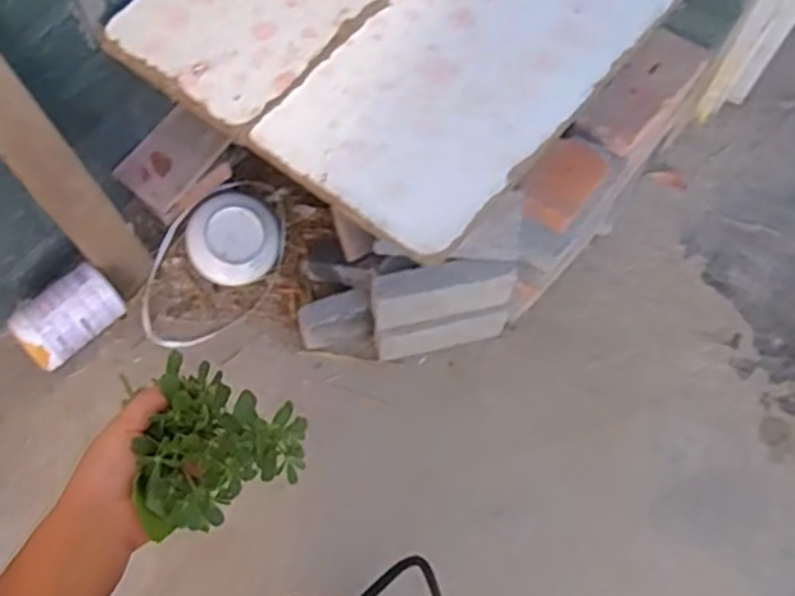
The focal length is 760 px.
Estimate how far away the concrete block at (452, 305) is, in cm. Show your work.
Endpoints: (370, 309), (517, 281)
True span: about 26.3 cm
Span in the image = sqrt((517 - 370)^2 + (309 - 281)^2) = 150 px
Distance = focal length * true span / span in the image = 760 * 26.3 / 150 = 133.3 cm
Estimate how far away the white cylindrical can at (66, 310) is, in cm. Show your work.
Endpoints: (22, 348), (108, 280)
True span: about 20.5 cm
Span in the image = sqrt((108 - 22)^2 + (348 - 280)^2) = 110 px
Distance = focal length * true span / span in the image = 760 * 20.5 / 110 = 141.6 cm
